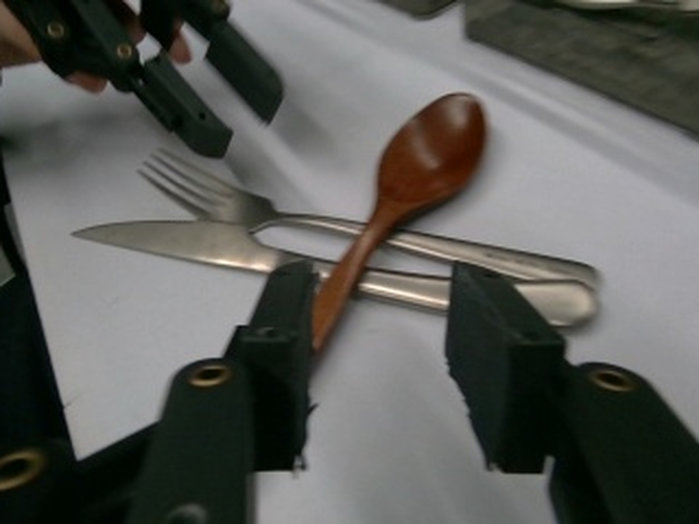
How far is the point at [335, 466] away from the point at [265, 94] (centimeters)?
14.7cm
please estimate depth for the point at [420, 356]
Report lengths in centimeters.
15.8cm
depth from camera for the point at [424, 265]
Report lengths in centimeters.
18.0cm
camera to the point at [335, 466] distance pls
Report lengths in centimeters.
14.1cm
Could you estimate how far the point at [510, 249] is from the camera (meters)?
0.176m
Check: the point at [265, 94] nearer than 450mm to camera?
yes
